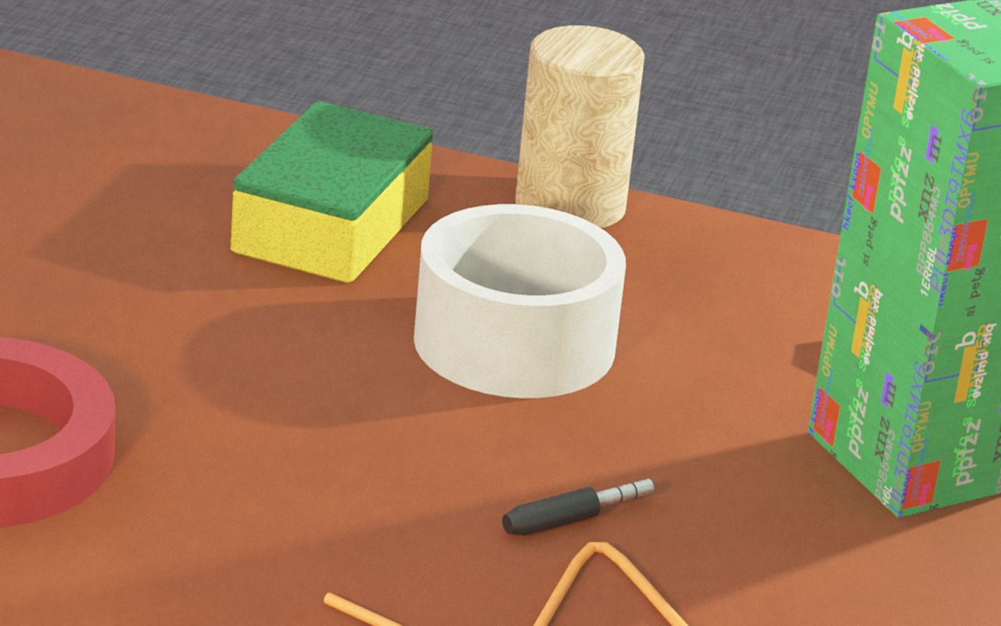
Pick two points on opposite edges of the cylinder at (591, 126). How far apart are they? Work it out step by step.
True span ~ 5.5 cm
Edge pixels: (523, 118), (634, 132)
Span in pixels = sqrt((634 - 523)**2 + (132 - 118)**2) = 112 px
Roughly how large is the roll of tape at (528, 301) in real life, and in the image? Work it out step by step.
True span ~ 9.1 cm
Edge pixels: (418, 292), (619, 310)
Span in pixels = sqrt((619 - 418)**2 + (310 - 292)**2) = 202 px
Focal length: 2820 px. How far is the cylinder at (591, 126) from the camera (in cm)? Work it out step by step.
Distance = focal length * true span / span in pixels = 2820 * 5.5 / 112 = 138.5 cm
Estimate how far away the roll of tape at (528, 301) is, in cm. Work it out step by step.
Distance = focal length * true span / span in pixels = 2820 * 9.1 / 202 = 127.0 cm
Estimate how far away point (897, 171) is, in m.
1.16
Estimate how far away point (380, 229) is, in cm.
135.7
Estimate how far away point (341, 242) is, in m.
1.33
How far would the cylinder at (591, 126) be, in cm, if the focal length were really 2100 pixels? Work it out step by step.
Distance = focal length * true span / span in pixels = 2100 * 5.5 / 112 = 103.1 cm
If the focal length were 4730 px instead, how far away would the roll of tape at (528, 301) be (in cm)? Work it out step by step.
Distance = focal length * true span / span in pixels = 4730 * 9.1 / 202 = 213.1 cm
